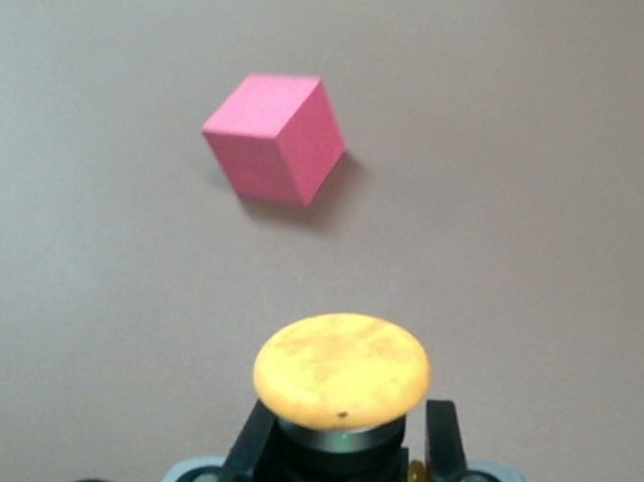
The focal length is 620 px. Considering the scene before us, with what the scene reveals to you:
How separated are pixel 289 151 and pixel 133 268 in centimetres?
13.0

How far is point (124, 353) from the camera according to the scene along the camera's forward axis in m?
0.37

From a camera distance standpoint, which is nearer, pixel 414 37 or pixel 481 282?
pixel 481 282

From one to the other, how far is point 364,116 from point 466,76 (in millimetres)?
82

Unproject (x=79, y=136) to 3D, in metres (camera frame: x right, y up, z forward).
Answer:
(-0.209, 0.091, 0.563)

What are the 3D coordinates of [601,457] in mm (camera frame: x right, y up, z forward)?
(115, -89, 245)

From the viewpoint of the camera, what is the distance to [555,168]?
36.0 cm

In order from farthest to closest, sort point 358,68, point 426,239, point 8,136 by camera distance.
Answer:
point 8,136
point 358,68
point 426,239

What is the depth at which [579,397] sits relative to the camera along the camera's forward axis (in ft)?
0.87

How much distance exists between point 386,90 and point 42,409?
0.31m

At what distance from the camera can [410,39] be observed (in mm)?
510

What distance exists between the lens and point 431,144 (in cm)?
41.0

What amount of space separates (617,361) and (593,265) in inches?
2.25

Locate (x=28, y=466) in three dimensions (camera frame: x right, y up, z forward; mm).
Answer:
(-149, -115, 337)

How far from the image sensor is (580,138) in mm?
371

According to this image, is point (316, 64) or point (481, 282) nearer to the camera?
point (481, 282)

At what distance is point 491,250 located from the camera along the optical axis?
33.5 centimetres

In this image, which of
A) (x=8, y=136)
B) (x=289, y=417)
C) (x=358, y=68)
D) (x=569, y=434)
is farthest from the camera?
(x=8, y=136)

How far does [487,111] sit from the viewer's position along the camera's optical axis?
416mm

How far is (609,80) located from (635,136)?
6.2 centimetres

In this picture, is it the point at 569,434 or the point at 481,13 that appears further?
the point at 481,13

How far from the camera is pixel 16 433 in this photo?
1.163 feet

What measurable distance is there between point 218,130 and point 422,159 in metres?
0.13
